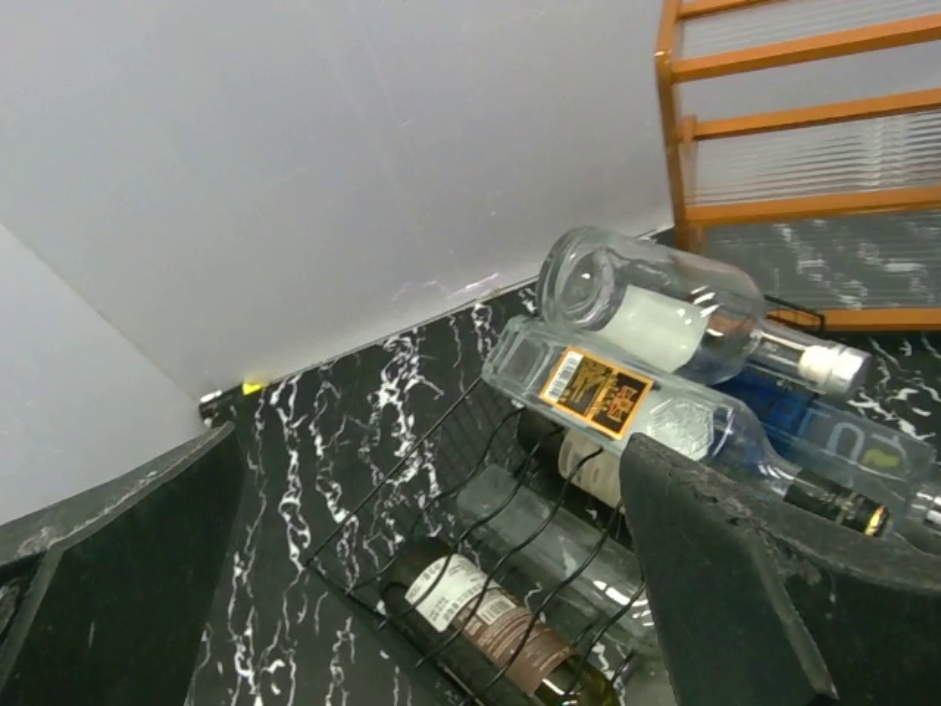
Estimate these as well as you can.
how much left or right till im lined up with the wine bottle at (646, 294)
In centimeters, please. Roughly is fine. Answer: 17 right
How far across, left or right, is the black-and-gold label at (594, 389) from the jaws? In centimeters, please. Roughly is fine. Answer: 11 right
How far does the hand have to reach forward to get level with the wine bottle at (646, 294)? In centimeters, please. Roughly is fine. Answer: 29
